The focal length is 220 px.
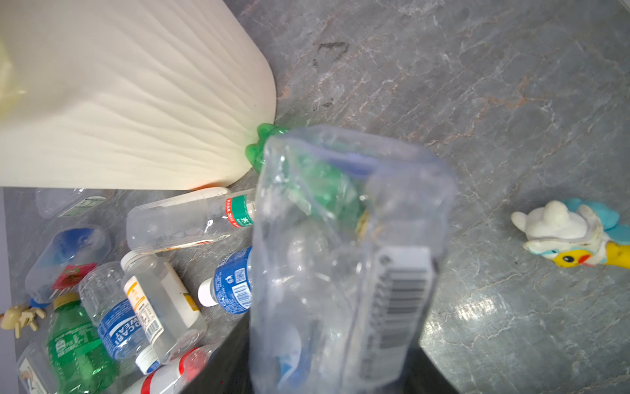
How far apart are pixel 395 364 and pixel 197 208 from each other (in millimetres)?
250

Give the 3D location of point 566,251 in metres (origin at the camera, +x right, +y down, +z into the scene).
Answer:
(0.181, 0.043, 0.161)

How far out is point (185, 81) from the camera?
0.559ft

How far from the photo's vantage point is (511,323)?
19.9 cm

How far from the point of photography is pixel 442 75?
234 millimetres

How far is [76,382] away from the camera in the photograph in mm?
334

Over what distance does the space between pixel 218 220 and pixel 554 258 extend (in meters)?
0.31

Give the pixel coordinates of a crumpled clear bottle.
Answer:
[340, 255]

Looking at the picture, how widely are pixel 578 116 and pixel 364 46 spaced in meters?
0.21

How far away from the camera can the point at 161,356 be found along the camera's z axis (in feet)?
0.87

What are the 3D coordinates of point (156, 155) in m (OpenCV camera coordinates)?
(-0.137, -0.027, 0.186)

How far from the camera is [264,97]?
27.2 centimetres

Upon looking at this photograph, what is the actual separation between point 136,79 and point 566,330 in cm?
37.5

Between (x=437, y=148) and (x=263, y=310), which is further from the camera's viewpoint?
(x=437, y=148)

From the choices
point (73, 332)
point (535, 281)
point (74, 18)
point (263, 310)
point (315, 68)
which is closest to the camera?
point (263, 310)

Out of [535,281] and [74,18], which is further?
[535,281]

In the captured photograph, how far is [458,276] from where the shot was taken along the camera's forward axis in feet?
0.71

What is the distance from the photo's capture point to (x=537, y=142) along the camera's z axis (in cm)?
20.3
